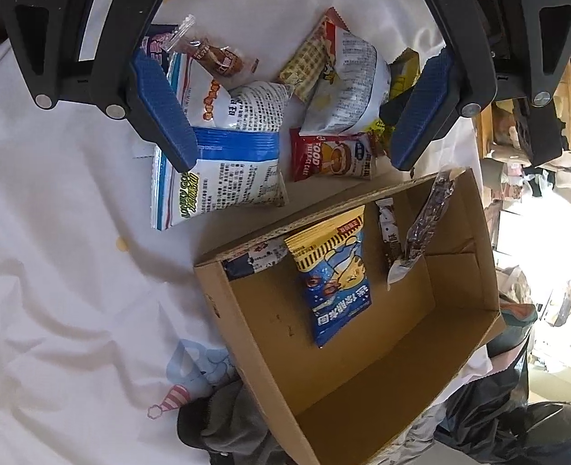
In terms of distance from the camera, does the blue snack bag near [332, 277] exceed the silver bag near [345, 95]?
Yes.
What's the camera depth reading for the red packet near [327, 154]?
24 cm.
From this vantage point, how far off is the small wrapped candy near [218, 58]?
16 cm.
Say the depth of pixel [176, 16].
14 cm.
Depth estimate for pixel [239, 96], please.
14 cm.
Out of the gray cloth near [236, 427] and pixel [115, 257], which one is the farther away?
The gray cloth near [236, 427].
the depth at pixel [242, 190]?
17 cm.
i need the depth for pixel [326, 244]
22 cm.
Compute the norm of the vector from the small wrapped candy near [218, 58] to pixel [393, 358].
33 cm.
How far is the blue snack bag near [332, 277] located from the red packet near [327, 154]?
10 cm.
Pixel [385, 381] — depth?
24 cm.
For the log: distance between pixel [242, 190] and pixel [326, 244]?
8 cm.
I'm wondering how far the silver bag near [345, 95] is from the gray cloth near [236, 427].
30 cm.
